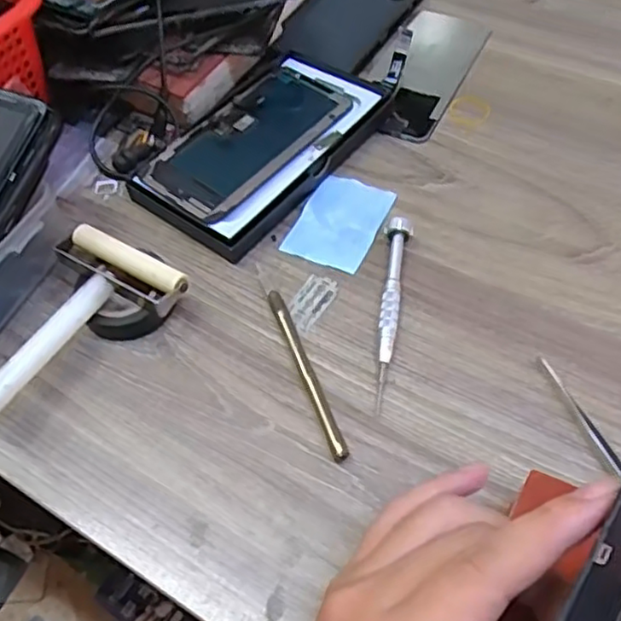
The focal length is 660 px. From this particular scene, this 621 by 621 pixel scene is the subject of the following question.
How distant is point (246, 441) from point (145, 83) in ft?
0.910

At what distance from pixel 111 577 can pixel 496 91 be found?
2.949 ft

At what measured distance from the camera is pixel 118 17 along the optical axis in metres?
0.477

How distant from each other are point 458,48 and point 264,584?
0.425 meters

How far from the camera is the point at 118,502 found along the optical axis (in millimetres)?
339

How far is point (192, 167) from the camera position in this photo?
0.452 meters

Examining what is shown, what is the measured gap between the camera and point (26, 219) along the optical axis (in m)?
0.391

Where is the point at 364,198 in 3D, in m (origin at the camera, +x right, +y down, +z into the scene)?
(0.036, -0.076, 0.447)

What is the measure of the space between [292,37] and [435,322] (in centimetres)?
28.7

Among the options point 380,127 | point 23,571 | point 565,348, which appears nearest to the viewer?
point 565,348

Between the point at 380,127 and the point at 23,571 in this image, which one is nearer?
the point at 380,127

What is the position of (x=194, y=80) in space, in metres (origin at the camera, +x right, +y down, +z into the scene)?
(-0.085, -0.168, 0.486)

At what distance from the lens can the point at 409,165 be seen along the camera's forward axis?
465 millimetres

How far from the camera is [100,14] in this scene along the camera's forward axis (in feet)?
1.510

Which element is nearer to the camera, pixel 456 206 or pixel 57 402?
pixel 57 402

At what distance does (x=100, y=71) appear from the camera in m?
0.481

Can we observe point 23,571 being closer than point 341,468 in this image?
No

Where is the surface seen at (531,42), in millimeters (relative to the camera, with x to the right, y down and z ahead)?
(178, -215, 533)

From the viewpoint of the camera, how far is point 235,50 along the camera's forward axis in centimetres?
49.4

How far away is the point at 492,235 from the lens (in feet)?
1.387

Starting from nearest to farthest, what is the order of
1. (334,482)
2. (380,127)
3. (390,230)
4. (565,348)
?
(334,482) → (565,348) → (390,230) → (380,127)

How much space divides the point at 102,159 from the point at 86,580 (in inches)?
30.80

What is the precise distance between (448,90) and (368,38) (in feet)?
0.279
